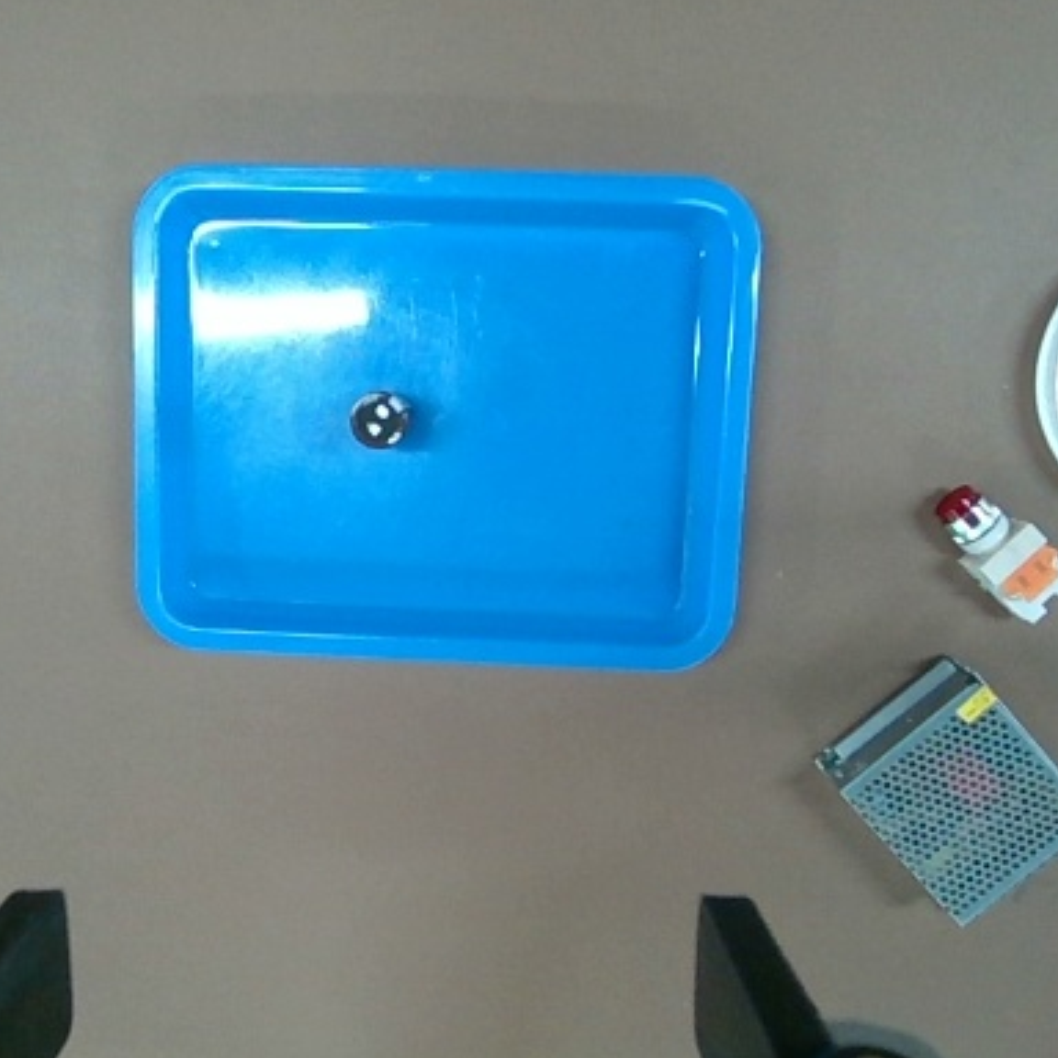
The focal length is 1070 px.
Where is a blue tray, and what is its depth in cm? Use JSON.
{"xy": [555, 320], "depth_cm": 59.5}
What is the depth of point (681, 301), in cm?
59.0
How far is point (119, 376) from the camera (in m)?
0.61
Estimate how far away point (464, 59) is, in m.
0.58
